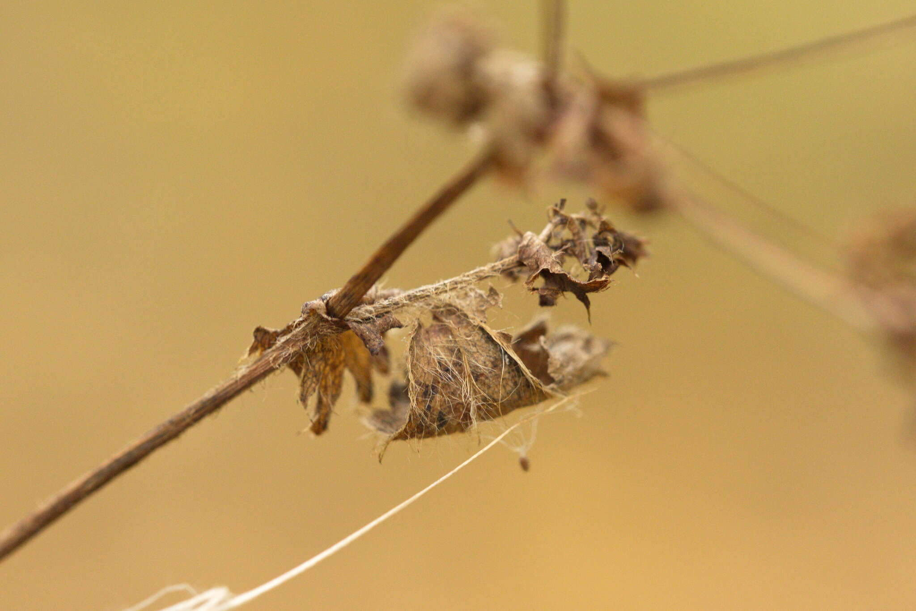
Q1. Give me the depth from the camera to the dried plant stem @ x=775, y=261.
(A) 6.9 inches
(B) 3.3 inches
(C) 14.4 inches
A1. (B) 3.3 inches

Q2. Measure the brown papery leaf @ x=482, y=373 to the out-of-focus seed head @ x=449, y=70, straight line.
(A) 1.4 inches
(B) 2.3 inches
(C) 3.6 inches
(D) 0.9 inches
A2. (A) 1.4 inches

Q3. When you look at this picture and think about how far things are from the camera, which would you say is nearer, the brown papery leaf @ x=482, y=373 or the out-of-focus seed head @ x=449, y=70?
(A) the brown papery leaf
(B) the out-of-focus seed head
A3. (A) the brown papery leaf

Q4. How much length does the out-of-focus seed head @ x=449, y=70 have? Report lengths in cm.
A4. 1.0 centimetres

